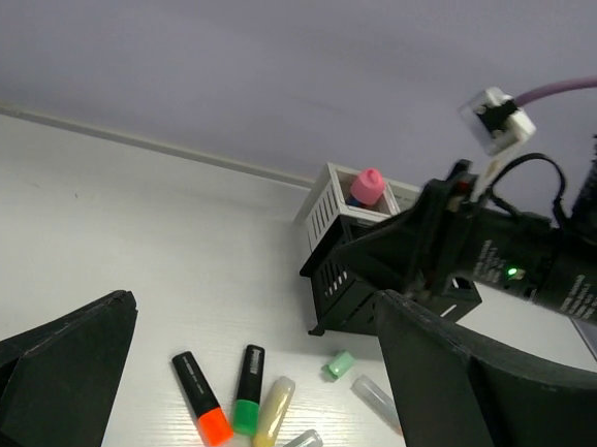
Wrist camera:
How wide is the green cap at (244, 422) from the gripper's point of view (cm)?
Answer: 2.7 cm
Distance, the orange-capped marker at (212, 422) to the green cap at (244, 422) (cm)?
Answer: 3.5 cm
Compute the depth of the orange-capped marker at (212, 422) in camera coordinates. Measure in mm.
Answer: 411 mm
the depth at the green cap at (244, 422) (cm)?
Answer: 42.3 cm
